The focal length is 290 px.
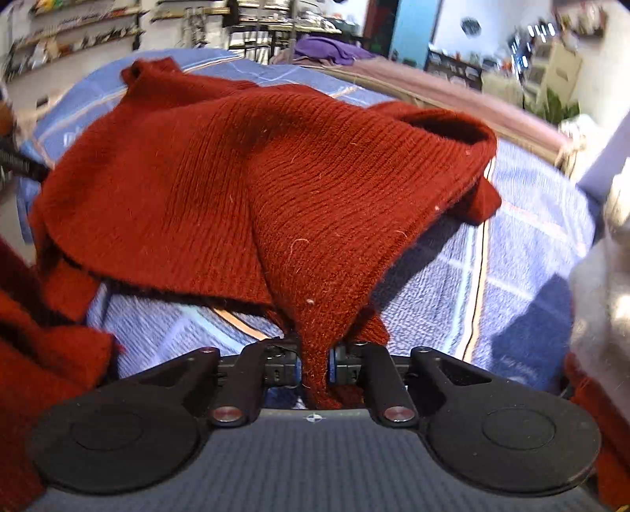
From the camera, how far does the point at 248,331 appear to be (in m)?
0.16

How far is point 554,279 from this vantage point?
22.0 cm

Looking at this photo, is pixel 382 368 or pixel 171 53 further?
pixel 171 53

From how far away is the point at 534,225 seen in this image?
27.8 cm

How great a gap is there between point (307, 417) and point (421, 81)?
1081 millimetres

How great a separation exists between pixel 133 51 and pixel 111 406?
136.07 inches

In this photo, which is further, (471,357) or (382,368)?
(471,357)

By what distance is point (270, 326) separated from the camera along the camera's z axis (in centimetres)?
15.7

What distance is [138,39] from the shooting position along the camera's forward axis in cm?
195.2

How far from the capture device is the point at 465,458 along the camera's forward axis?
0.04 m

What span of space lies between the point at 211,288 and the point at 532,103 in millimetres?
2438

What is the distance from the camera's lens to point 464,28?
3.19m

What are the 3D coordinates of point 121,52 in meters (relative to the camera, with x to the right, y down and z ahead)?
(-1.960, -2.051, 1.874)

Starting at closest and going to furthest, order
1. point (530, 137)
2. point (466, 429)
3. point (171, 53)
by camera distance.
point (466, 429), point (171, 53), point (530, 137)

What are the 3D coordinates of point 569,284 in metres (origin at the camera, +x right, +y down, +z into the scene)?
(0.254, 0.027, 0.217)

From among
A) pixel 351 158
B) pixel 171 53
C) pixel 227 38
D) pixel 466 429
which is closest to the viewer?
pixel 466 429

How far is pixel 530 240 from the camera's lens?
25.7 cm

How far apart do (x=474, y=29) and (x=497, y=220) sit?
513.3 centimetres

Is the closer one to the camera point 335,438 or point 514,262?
point 335,438

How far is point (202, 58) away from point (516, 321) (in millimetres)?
718

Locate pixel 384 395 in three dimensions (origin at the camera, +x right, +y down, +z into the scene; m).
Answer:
(0.016, 0.033, 0.064)

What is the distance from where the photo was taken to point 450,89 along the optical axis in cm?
86.0

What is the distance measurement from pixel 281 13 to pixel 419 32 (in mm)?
2298
